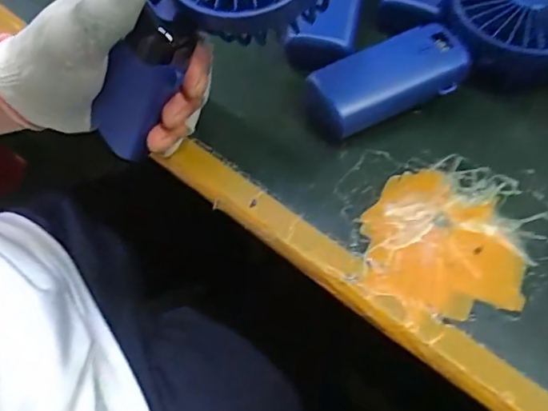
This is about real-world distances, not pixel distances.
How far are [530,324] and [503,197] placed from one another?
0.237ft

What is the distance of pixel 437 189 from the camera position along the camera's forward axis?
0.928 ft

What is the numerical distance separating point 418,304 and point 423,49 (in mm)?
149

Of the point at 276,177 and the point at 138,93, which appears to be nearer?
the point at 138,93

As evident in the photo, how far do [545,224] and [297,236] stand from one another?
0.446ft

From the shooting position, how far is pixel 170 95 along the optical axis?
252 mm

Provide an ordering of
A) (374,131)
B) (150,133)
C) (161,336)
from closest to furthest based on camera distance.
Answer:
(150,133) < (374,131) < (161,336)

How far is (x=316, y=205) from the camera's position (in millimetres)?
284

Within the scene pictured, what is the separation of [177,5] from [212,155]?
0.090m

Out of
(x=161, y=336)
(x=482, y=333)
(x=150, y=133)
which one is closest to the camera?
(x=482, y=333)

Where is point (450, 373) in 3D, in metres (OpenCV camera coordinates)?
(0.084, 0.080, 0.239)

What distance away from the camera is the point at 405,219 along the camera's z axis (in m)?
0.274

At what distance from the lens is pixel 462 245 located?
266 millimetres

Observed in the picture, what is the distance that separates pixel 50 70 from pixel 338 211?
16.7 cm

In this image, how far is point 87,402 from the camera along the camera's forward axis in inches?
12.98

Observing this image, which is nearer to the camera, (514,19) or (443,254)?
(443,254)

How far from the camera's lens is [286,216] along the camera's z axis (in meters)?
0.281

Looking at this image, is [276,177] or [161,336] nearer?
[276,177]

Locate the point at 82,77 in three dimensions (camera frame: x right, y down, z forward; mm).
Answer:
(-95, -63, 248)

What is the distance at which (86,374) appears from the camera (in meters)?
0.342

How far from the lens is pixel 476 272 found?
10.19 inches

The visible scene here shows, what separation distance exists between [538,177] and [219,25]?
0.196m

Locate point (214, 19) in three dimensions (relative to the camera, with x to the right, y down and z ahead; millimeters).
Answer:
(-26, -83, 223)
